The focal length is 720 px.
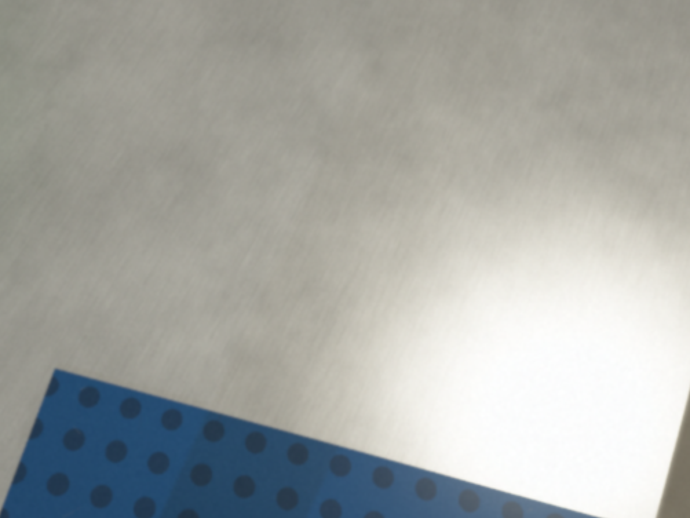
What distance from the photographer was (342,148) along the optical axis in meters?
0.380

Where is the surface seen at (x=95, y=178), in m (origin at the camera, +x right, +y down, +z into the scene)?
(-0.126, -0.041, 0.354)

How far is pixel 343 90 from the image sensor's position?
394 millimetres

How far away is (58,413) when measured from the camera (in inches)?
12.15

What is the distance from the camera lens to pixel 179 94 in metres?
0.378

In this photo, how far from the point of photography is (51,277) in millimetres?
332

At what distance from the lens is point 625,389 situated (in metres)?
0.355

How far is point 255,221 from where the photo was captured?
0.358 metres

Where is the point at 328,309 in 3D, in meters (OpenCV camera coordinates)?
(-0.008, 0.024, 0.347)

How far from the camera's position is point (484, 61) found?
414mm

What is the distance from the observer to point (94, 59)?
1.242 ft

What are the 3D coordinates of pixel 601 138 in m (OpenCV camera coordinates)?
(0.137, -0.065, 0.405)
